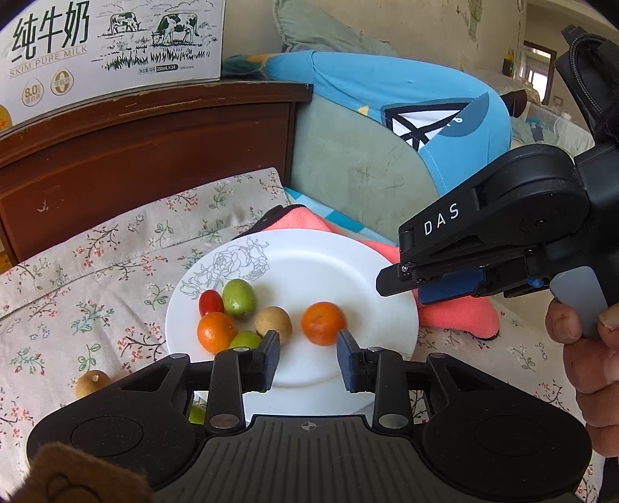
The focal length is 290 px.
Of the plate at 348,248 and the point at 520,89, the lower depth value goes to the plate at 348,248.
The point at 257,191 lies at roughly 403 mm from the camera.
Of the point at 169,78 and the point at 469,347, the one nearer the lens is the point at 469,347.
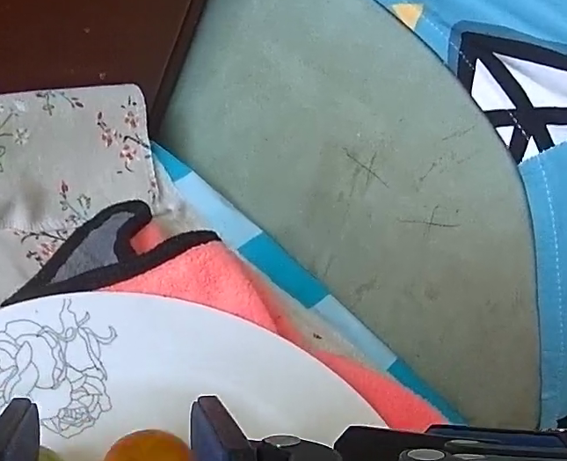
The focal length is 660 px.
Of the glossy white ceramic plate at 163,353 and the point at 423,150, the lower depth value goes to the glossy white ceramic plate at 163,353.
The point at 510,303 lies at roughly 322 mm from the camera.
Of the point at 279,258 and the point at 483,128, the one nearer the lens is the point at 483,128.
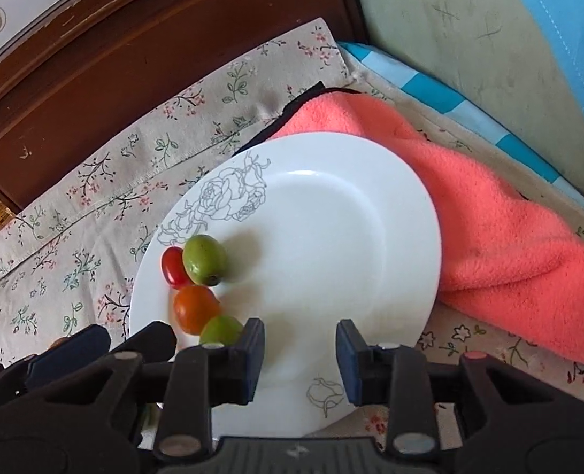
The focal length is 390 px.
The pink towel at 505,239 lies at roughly 184 mm from the camera.
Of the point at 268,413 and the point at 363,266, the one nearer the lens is the point at 268,413.
